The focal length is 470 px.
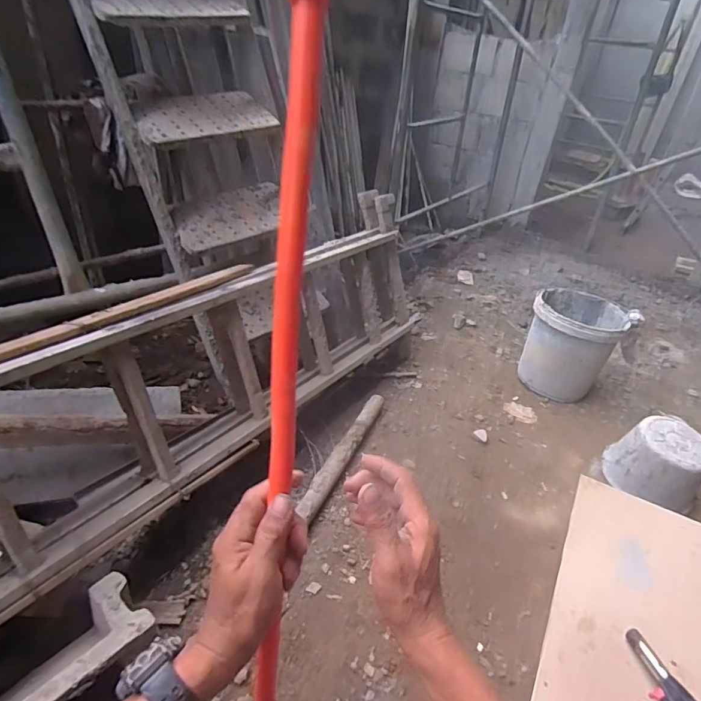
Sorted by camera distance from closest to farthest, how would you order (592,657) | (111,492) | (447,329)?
(592,657), (111,492), (447,329)

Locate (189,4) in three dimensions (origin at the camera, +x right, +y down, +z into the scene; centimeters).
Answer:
(-40.7, -88.1, 122.1)

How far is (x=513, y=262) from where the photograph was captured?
8.557 feet

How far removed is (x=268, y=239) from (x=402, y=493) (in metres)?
1.33

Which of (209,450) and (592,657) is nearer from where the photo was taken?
(592,657)

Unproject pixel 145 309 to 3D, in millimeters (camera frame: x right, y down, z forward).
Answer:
(-431, -86, 1006)

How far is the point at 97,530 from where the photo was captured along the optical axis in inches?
34.84

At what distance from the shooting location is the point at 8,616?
74.4 centimetres

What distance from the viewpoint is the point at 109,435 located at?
1117mm

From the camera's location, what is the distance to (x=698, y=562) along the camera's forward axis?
0.85 metres

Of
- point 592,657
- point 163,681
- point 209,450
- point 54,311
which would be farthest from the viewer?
point 54,311

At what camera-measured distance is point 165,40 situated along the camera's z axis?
1.38 m

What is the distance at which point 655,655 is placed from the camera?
0.70m

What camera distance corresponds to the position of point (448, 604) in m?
0.99

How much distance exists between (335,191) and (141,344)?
1.17 metres

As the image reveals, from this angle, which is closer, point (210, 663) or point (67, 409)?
point (210, 663)

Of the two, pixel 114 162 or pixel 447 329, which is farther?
pixel 447 329

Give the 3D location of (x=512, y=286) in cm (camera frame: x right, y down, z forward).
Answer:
(85.8, -33.7, 244.9)

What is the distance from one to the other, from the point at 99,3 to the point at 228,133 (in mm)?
375

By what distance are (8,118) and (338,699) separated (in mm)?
1455

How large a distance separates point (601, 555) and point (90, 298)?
137.4 centimetres

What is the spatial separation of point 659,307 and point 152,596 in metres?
2.52

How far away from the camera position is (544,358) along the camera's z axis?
5.246 feet
